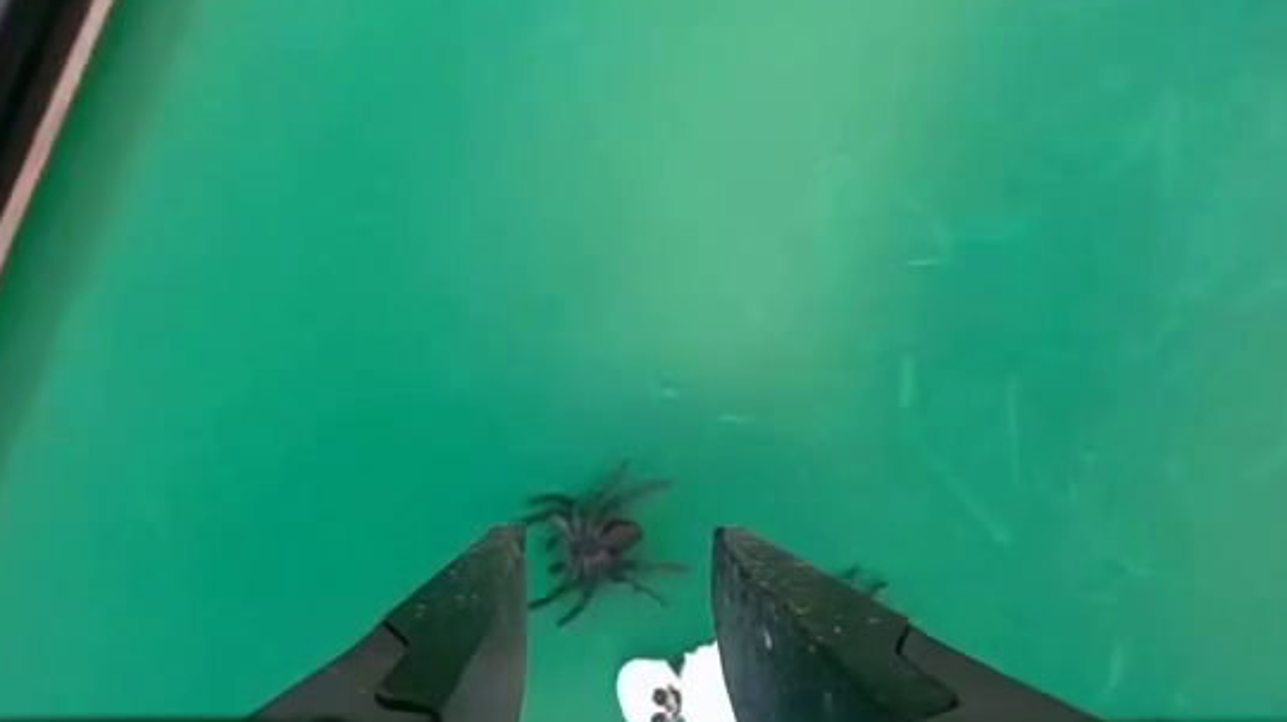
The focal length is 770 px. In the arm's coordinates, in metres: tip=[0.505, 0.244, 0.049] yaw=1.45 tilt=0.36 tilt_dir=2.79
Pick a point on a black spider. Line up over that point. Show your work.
Black spider: pixel (594, 549)
Going straight down, the gripper lands at: (585, 521)
Error right in the image ≈ 0.002 m
Error up in the image ≈ -0.006 m
Image right, in the arm's axes = (cos(yaw), sin(yaw)) = (cos(1.45), sin(1.45)) = (0.121, 0.993)
Image up, in the arm's axes = (-sin(yaw), cos(yaw)) = (-0.993, 0.121)
Move = error right * image right + error up * image up = 0.002 * (0.121, 0.993) + (-0.006) * (-0.993, 0.121) = (0.006, 0.001) m
Goal = tip + move = (0.505, 0.244) + (0.006, 0.001) = (0.511, 0.245) m
Length of the move = sqrt(0.006^2 + 0.001^2) = 0.006 m
Lined up before the move (within 0.02 m)? 0.006 < 0.02, so yes
